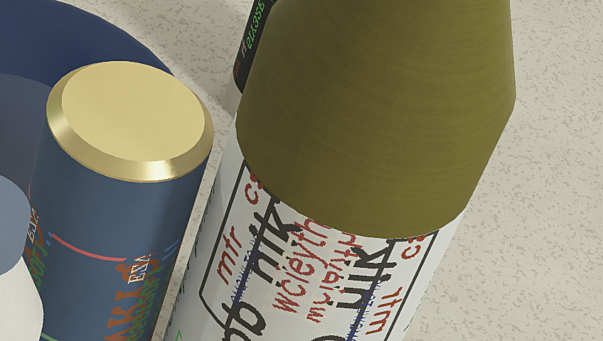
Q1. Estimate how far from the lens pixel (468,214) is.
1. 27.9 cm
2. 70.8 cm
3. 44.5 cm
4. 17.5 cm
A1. 2

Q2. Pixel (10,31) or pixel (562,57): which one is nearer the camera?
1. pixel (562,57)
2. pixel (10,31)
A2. 2

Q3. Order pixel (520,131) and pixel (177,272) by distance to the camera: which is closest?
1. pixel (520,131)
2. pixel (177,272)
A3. 2

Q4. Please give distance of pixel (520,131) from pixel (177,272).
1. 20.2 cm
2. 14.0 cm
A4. 1

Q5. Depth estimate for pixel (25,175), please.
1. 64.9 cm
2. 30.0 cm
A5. 1

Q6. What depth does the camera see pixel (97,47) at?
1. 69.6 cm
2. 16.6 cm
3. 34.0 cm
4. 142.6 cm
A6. 1

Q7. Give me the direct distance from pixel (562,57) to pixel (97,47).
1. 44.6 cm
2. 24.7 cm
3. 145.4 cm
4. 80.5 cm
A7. 2

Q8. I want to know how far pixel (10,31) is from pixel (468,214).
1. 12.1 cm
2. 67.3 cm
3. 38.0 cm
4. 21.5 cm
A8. 4

